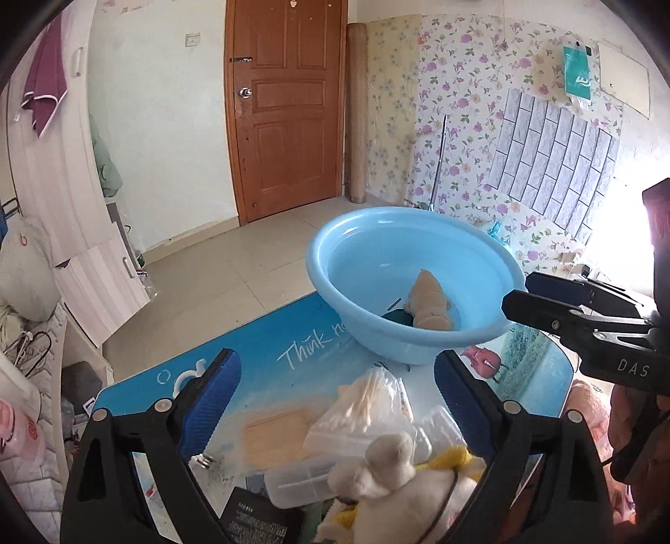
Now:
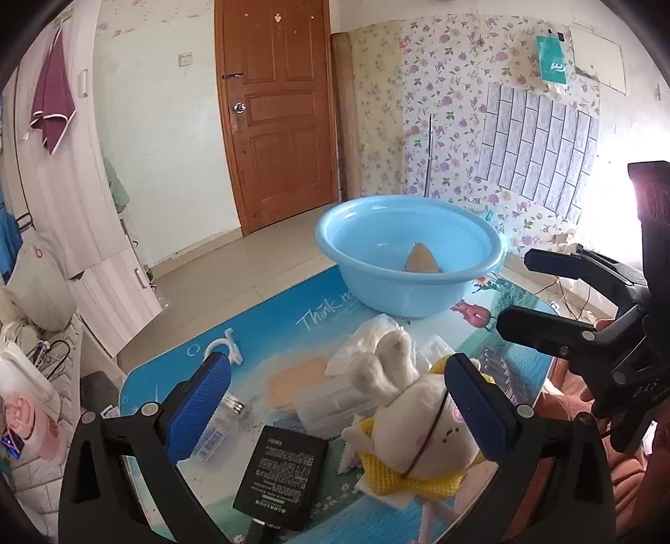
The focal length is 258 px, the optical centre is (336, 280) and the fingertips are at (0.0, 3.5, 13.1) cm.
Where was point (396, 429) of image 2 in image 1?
[379, 534]
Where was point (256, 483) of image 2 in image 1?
out of view
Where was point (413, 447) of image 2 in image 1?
out of view
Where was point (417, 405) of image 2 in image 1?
[408, 518]
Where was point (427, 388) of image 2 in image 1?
[422, 498]
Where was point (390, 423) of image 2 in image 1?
[374, 531]
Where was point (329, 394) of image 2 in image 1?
[306, 474]
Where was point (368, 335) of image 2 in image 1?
[359, 401]
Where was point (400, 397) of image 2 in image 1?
[390, 500]
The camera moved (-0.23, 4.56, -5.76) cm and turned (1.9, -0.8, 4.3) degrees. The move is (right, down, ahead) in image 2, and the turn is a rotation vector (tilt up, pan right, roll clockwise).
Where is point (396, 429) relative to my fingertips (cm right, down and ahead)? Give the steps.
Match in image 1: (379, 534)
Lens distortion: too large to triangulate
Depth by eye ≈ 13.9 cm
Right of the camera ≈ 3.7 cm
Down from the camera ≈ 9.3 cm
Offset = (right, down, depth) − fingertips = (3.7, 9.3, 13.9) − (0.0, 3.5, 13.1) = (3.7, 5.8, 0.8) cm
Between the fingers? no
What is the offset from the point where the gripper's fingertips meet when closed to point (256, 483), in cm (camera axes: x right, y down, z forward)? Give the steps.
Match in image 1: out of view, so can't triangulate
Depth by eye ≈ 15.0 cm
Right of the camera ≈ -6.4 cm
Down from the camera ≈ 16.1 cm
Offset = (right, down, depth) − fingertips = (-6.4, 16.1, 15.0) − (0.0, 3.5, 13.1) = (-6.4, 12.6, 1.9) cm
Between the fingers? no
